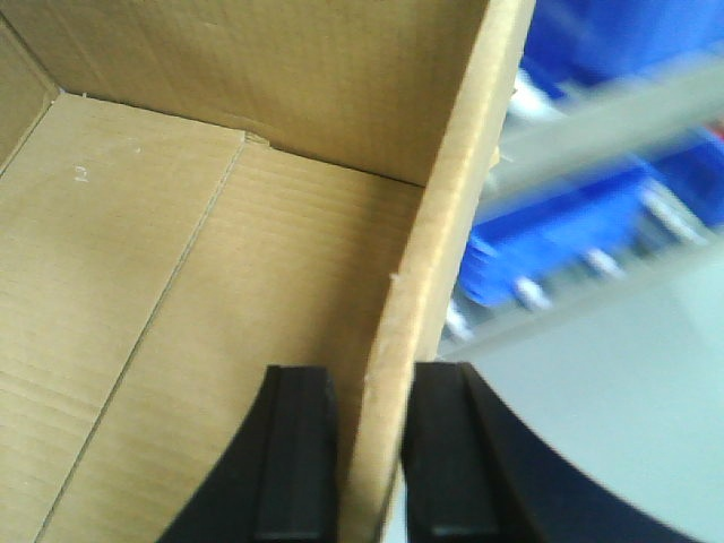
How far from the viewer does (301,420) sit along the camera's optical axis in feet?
0.30

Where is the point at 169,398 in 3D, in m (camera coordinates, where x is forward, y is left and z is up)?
(0.285, 0.098, -0.075)

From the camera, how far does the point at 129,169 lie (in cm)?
34.6

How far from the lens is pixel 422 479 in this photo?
3.20 inches

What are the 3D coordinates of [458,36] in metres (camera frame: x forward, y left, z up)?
(0.212, -0.037, 0.081)

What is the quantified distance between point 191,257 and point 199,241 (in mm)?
10

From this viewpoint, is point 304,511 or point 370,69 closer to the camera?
point 304,511

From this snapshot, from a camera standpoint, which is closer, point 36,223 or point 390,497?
point 390,497

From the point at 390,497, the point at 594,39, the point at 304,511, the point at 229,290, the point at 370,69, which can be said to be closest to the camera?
the point at 304,511

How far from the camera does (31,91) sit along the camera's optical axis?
1.187 feet

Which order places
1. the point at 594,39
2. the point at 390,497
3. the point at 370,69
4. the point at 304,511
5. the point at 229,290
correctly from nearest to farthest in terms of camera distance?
the point at 304,511
the point at 390,497
the point at 370,69
the point at 229,290
the point at 594,39

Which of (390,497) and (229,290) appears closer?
(390,497)

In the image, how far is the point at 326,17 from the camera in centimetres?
24.1

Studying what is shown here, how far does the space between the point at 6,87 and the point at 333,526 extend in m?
0.36

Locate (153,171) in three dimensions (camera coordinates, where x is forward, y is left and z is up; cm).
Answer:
(34.4, 12.8, 4.9)

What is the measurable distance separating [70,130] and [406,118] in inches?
8.97

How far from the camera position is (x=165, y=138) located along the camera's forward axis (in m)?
0.35

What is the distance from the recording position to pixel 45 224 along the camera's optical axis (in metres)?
0.34

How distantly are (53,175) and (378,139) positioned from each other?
0.21 metres

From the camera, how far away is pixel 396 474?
101 millimetres

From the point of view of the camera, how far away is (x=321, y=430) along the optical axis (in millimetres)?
89

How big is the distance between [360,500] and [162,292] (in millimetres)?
248

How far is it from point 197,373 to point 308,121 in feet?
0.48
